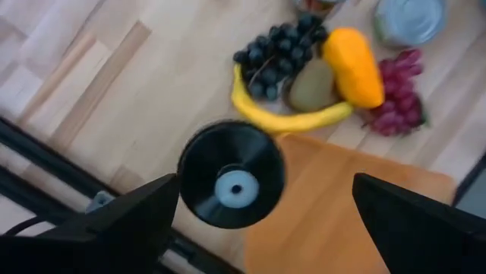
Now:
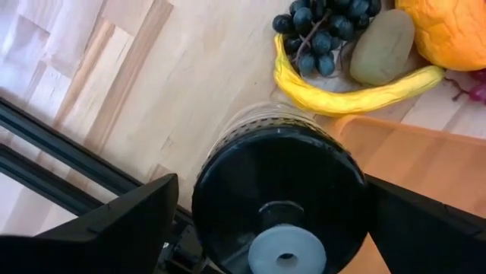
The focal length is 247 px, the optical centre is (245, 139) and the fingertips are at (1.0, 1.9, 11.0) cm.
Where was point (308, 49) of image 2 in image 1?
[259, 80]
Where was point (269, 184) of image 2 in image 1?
[227, 154]
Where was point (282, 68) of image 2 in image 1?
[238, 91]
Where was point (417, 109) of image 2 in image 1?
[337, 133]
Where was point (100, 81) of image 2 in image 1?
[74, 84]
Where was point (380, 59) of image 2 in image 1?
[310, 94]
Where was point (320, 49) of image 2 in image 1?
[268, 81]
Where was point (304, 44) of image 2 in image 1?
[256, 75]
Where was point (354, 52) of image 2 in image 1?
[292, 86]
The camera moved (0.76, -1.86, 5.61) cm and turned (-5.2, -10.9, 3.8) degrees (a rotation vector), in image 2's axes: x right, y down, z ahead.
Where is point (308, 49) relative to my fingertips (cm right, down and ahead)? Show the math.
Match in image 1: (259, 80)
Lens distortion: small
Without the rotation = (259, 80) rotated by (5.2, 10.9, -3.8) degrees = (303, 51)
Disparity in x = 303 - 308 = -5 px, too small to triangulate
Depth ≈ 23.9 cm
Right of the camera = (x - centre x) · depth / focal length = (308 - 245) · 23.9 / 247 = 6.1 cm
Down from the camera = (y - centre y) · depth / focal length = (49 - 139) · 23.9 / 247 = -8.7 cm
From the fingertips = (right, down, depth) - fingertips = (6.1, -8.7, 23.9) - (1.0, 1.9, 11.0) = (5.1, -10.6, 12.9) cm
Between the fingers? no
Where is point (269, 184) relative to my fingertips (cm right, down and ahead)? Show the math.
Match in image 1: (227, 154)
Lens distortion: small
Without the rotation = (227, 154) rotated by (5.2, 10.9, -3.8) degrees = (274, 131)
Disparity in y = 131 - 184 = -53 px
Pixels from centre = 131 - 139 = -8 px
Depth = (focal length · move down - pixels from centre · move ahead) / disparity = (247 · (-1.86) - (-8) · 5.61) / (-53) = (-459.42 - (-44.88)) / (-53) = -414.54 / (-53) = 7.8 cm
Right of the camera = (x - centre x) · depth / focal length = (269 - 245) · 7.8 / 247 = 0.8 cm
Down from the camera = (y - centre y) · depth / focal length = (184 - 139) · 7.8 / 247 = 1.4 cm
From the fingertips = (right, down, depth) - fingertips = (0.8, 1.4, 7.8) - (1.0, 1.9, 11.0) = (-0.2, -0.5, -3.2) cm
Between the fingers? maybe
